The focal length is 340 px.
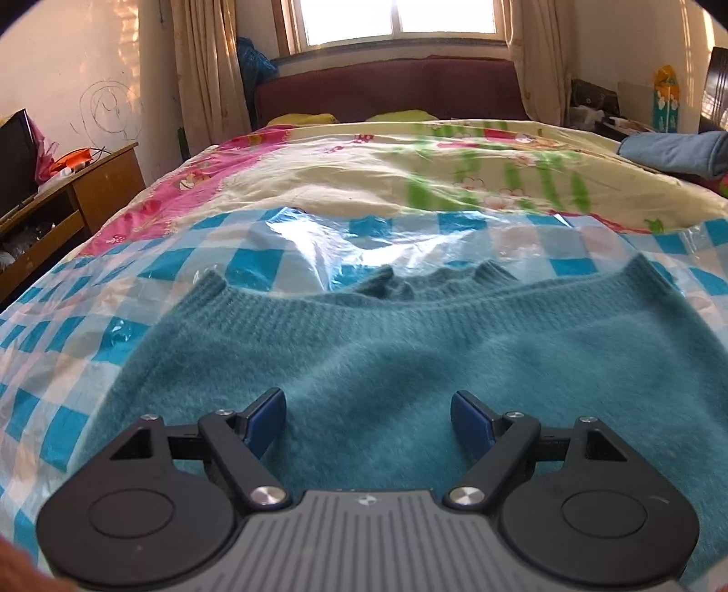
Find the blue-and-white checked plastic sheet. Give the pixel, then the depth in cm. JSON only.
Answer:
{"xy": [113, 291], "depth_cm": 29.8}

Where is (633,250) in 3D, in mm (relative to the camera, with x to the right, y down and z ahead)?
(303, -76, 290)

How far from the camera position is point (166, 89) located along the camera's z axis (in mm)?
1512

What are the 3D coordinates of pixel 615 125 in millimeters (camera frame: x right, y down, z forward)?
(1183, -910, 1082)

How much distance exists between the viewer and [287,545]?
0.154 ft

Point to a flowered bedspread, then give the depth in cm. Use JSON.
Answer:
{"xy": [409, 178], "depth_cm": 45.8}

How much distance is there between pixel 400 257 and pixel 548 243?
15.8 centimetres

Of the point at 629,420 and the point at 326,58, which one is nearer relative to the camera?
the point at 629,420

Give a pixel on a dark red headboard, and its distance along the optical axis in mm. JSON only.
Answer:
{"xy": [387, 91], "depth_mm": 1573}

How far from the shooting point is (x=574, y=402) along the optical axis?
0.491ft

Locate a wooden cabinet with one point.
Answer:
[68, 191]

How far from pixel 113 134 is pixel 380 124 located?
152.8cm

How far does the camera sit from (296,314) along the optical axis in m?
0.226

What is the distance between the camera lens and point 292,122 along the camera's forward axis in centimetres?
154.6

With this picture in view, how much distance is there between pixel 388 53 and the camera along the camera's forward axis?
155.4 cm

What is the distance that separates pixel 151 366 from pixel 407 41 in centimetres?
214.7

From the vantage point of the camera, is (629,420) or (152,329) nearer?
(629,420)

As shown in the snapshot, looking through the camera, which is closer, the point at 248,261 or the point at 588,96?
the point at 248,261

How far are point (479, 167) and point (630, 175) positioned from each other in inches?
9.72

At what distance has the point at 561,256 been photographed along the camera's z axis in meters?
0.298

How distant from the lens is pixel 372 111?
5.375 ft

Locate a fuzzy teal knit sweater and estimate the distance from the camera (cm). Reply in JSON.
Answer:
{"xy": [409, 359], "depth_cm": 18.3}
